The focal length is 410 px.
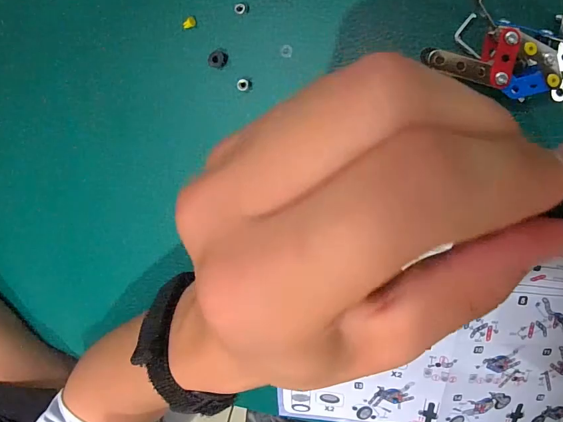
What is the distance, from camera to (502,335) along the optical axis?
8.41 inches

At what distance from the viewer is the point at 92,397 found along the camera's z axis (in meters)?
0.235

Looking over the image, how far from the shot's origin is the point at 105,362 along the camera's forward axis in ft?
0.783

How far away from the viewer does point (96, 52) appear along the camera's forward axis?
0.846ft

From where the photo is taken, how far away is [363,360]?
4.20 inches

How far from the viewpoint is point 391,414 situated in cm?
25.4

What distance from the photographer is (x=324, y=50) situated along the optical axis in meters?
0.209
